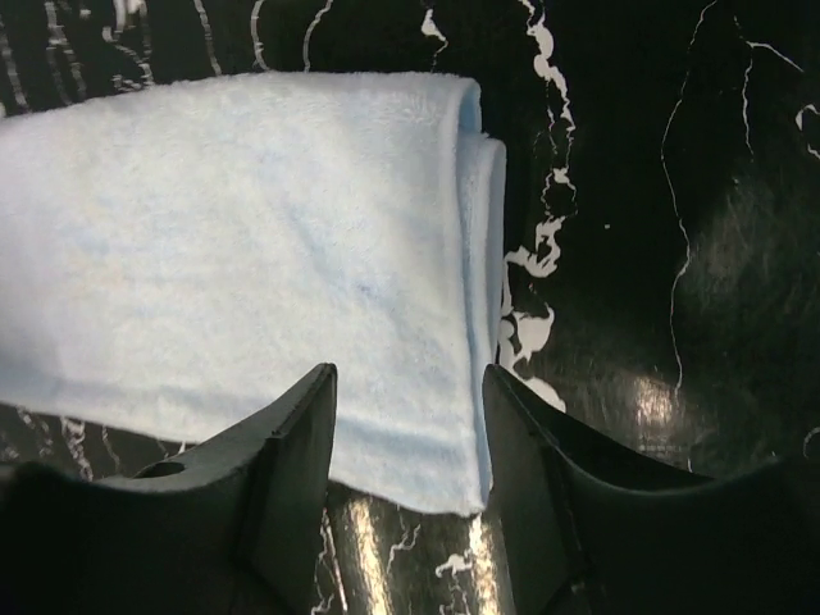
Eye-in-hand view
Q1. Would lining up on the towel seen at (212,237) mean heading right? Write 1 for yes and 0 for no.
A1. 0

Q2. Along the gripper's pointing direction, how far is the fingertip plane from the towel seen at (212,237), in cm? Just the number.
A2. 9.1

